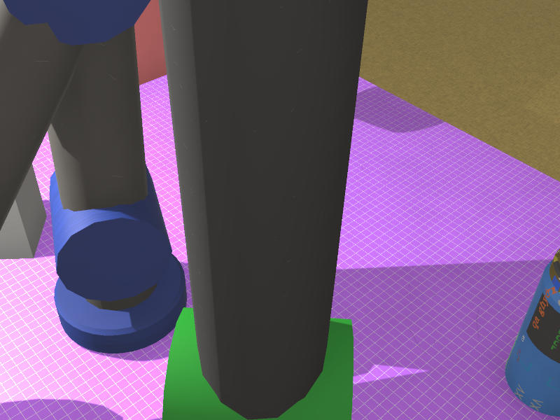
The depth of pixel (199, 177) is 0.277 meters.
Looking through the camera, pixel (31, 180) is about 0.727 meters away.
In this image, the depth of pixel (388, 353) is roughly 0.643 meters.
